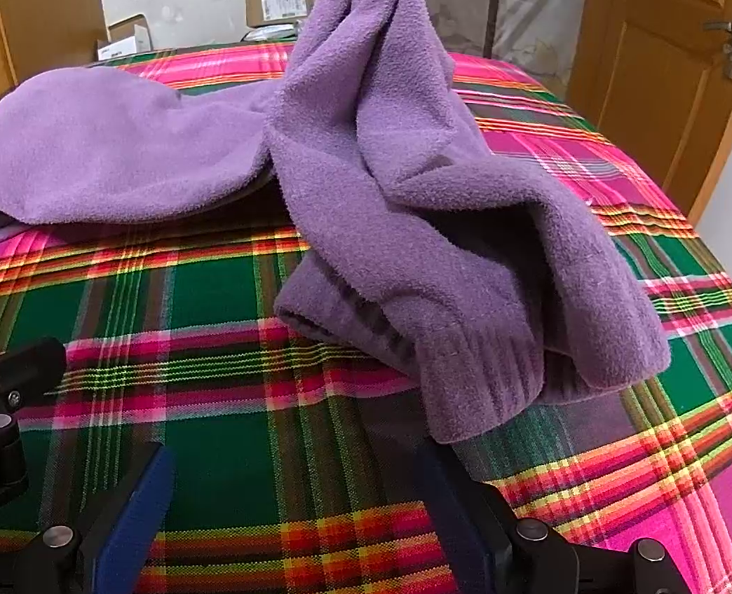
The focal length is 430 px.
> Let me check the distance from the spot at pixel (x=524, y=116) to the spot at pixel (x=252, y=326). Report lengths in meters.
approximately 0.330 m
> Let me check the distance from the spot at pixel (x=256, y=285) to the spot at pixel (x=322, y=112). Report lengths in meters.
approximately 0.073 m
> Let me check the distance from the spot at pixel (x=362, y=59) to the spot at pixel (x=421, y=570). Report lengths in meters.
approximately 0.156 m
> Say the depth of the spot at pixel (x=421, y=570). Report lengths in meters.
approximately 0.098 m
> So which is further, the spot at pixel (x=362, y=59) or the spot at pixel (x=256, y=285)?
the spot at pixel (x=256, y=285)
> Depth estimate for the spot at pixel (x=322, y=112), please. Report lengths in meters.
approximately 0.133 m
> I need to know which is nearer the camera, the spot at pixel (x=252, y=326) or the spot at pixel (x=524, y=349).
the spot at pixel (x=524, y=349)
